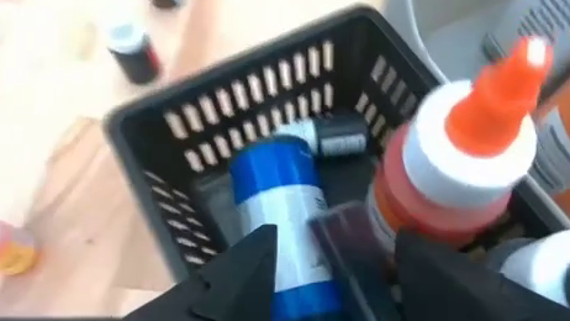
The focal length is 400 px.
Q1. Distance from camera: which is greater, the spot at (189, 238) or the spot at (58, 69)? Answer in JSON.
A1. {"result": "spot at (58, 69)"}

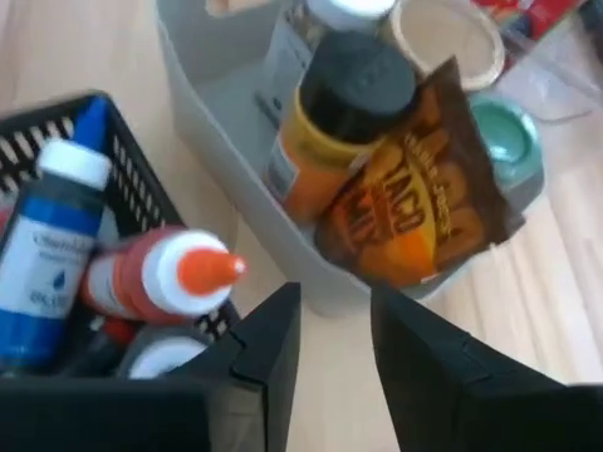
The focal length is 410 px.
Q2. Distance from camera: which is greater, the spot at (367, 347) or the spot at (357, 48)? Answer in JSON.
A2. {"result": "spot at (367, 347)"}

